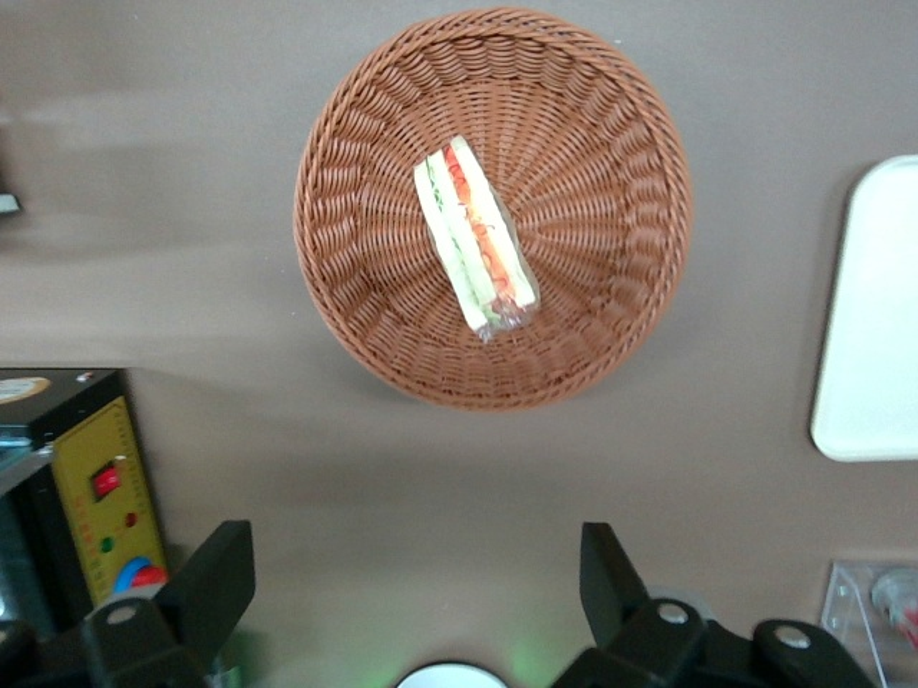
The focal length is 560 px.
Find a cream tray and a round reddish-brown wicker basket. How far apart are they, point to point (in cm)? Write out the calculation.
Cream tray: pixel (875, 317), depth ≈ 47.2 cm
Round reddish-brown wicker basket: pixel (360, 287), depth ≈ 46.3 cm
Difference in the image plane ≈ 43.8 cm
Depth difference = 47.2 - 46.3 = 0.9 cm
Distance = sqrt(difference in the image plane^2 + depth difference^2) = sqrt(43.8^2 + 0.9^2) = 43.8 cm
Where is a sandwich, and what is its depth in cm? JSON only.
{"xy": [476, 237], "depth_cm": 37.3}
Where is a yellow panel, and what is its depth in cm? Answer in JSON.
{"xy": [101, 489], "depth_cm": 48.3}
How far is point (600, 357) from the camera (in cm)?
44.5
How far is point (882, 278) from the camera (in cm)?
46.0
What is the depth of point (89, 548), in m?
0.469
